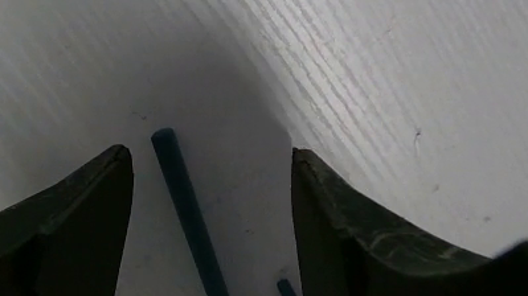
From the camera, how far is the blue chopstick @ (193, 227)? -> The estimated depth of the blue chopstick @ (193, 227) from the camera is 163mm.
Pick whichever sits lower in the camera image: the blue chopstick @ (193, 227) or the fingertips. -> The blue chopstick @ (193, 227) is lower in the camera image.
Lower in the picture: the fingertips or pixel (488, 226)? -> In the picture, pixel (488, 226) appears lower than the fingertips.
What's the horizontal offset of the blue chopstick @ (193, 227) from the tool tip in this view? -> Centering the tool tip on the blue chopstick @ (193, 227) calls for a sideways translation of 5mm to the left.
